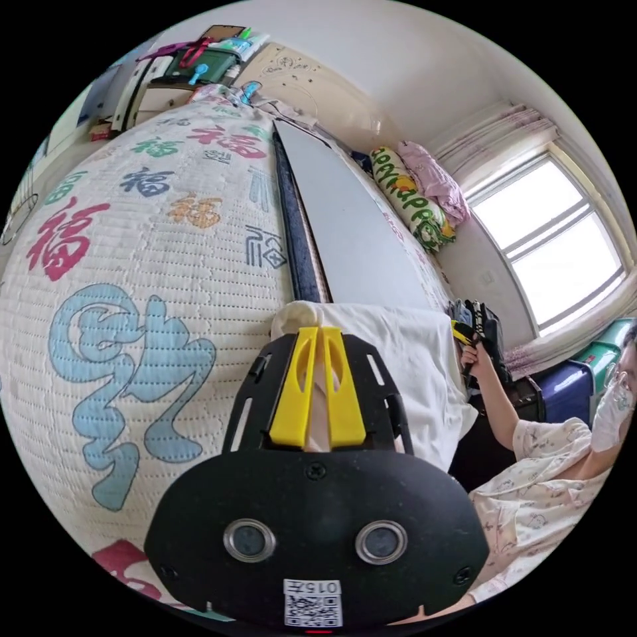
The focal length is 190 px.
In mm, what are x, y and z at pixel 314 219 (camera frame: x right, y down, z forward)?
(-12, -232, 375)

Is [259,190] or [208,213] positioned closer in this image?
[208,213]

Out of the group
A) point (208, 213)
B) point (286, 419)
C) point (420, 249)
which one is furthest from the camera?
point (420, 249)

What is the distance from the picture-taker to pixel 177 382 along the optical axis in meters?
0.147

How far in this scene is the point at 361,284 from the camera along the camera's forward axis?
382mm

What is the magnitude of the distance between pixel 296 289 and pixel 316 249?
0.396ft

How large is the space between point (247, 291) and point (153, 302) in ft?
0.392

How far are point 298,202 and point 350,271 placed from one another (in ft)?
0.675

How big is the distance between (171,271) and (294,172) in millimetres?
473

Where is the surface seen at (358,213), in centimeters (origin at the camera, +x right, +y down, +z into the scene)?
(13.4, -38.8, 57.4)

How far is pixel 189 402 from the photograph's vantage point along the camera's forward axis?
147mm

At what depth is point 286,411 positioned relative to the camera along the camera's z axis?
0.070 metres

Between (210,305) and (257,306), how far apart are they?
0.059 m

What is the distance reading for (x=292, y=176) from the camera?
1.398 ft

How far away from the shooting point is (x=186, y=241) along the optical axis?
20.0 cm

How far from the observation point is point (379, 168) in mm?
1538

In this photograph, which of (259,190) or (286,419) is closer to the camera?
(286,419)

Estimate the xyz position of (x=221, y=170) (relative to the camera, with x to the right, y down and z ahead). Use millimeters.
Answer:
(-217, -340, 290)

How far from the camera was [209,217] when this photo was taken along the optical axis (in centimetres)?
23.2

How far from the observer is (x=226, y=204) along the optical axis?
0.856ft

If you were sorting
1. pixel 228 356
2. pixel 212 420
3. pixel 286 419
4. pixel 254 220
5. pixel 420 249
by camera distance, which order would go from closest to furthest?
pixel 286 419
pixel 212 420
pixel 228 356
pixel 254 220
pixel 420 249

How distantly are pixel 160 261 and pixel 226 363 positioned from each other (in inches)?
6.12
